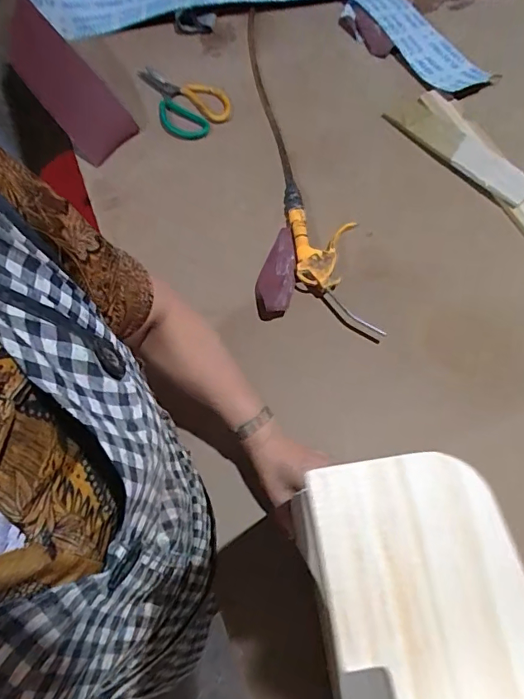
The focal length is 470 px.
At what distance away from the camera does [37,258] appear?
0.242 m

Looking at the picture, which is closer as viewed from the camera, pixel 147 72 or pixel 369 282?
pixel 369 282

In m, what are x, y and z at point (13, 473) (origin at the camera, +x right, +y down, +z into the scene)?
(-0.112, 0.056, 0.213)

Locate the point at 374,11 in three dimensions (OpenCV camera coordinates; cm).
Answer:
(19.4, -58.3, 81.0)

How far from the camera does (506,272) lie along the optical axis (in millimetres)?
650

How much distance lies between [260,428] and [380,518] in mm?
391

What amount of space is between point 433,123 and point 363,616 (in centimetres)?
78.1

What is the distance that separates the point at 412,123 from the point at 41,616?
2.585 ft

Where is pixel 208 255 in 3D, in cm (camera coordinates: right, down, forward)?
(-7.6, -13.3, 66.6)

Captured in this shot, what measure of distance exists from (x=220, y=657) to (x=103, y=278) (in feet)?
3.798

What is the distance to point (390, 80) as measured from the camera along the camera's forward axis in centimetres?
76.1

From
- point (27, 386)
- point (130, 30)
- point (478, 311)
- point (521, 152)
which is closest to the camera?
point (27, 386)

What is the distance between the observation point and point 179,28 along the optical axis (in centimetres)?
79.2

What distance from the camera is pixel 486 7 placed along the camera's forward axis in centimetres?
83.9

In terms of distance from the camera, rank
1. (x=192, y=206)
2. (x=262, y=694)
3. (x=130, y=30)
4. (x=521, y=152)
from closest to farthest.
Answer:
(x=262, y=694) < (x=192, y=206) < (x=130, y=30) < (x=521, y=152)

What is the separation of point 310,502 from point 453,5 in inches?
39.67

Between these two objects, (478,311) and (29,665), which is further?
(478,311)

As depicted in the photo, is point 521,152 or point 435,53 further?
point 521,152

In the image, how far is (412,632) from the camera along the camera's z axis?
0.125 metres

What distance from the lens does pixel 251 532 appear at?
573mm

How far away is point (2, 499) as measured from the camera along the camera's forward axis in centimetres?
20.8

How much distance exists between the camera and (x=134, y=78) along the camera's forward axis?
0.759 metres

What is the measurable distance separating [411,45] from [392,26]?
45 mm
